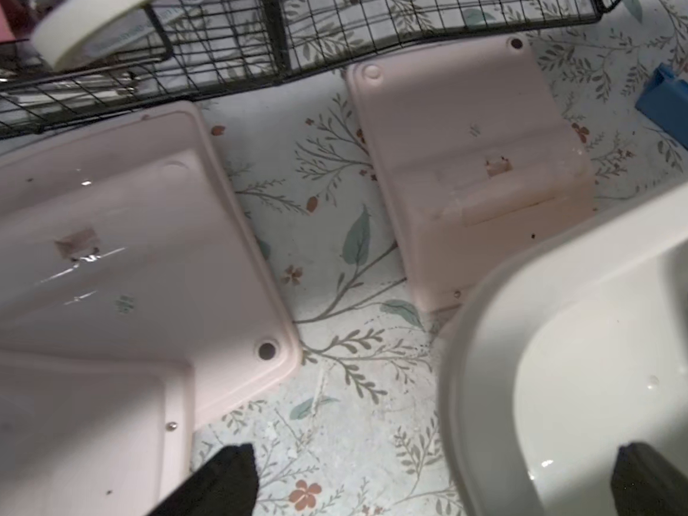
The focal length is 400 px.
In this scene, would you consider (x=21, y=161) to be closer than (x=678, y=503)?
No

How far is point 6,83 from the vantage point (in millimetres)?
216

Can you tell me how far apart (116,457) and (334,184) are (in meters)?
0.14

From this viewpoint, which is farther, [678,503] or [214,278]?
[214,278]

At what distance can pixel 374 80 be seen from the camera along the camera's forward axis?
0.710ft

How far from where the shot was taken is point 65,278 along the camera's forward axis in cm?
19.1

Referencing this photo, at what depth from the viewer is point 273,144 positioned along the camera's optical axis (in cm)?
22.7

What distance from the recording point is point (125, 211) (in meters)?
0.19

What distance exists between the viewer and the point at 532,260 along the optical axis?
0.249 feet

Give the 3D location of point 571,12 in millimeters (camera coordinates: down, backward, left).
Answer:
(-157, -237, -154)

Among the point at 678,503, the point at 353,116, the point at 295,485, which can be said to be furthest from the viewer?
the point at 353,116

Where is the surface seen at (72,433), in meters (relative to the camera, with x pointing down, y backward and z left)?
(0.059, -0.172, 0.095)

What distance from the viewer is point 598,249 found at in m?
0.08

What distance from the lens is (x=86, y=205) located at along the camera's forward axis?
0.19 metres

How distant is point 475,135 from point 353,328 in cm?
11.8

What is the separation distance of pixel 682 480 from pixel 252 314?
0.559 ft

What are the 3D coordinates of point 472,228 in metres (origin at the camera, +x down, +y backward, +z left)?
(-0.014, -0.191, -0.065)

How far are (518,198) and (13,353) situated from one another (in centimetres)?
22.2

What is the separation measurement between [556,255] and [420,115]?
154mm

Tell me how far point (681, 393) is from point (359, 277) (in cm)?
20.8

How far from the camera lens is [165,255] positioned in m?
0.19

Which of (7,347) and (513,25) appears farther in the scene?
(513,25)

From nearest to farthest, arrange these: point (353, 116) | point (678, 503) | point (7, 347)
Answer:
point (678, 503)
point (7, 347)
point (353, 116)
